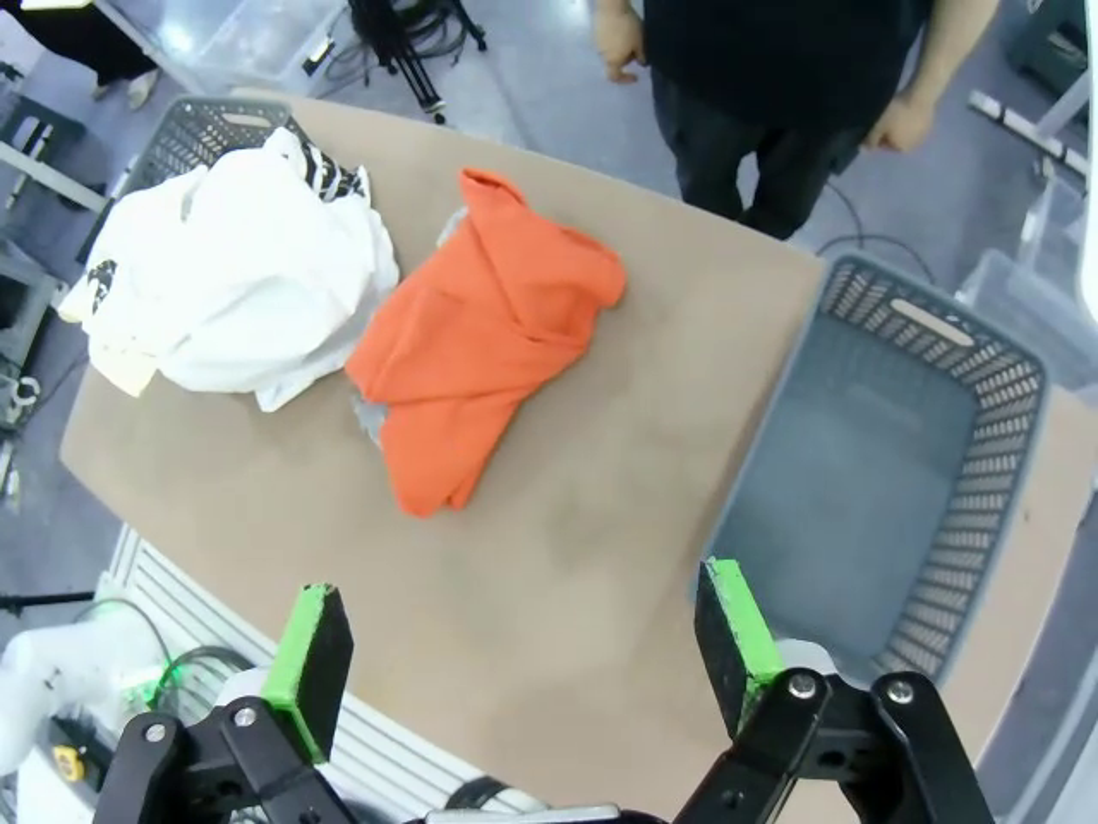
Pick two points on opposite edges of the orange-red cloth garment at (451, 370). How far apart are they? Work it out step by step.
Actual span ≈ 26.4 cm
Opposite edges: (388, 468), (550, 221)
Span in the image = √((550 − 388)² + (468 − 221)²) = 295 px
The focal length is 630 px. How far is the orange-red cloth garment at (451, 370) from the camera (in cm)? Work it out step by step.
Distance = focal length × actual span / span in the image = 630 × 26.4 / 295 = 56.4 cm
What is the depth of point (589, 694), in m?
0.546
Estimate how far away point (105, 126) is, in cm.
197.7
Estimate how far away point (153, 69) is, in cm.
191.4
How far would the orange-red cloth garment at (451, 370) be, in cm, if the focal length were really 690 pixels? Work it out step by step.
Distance = focal length × actual span / span in the image = 690 × 26.4 / 295 = 61.7 cm
